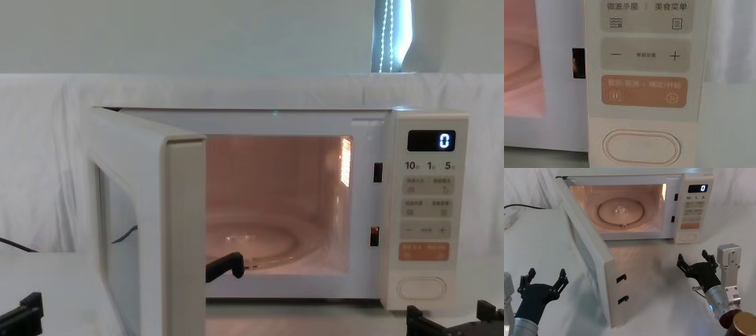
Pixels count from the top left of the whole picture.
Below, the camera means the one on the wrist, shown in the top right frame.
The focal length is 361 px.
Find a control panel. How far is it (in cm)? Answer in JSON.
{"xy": [642, 150], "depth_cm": 27.0}
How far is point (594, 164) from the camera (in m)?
0.283
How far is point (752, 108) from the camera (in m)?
0.413
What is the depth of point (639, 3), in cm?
22.4
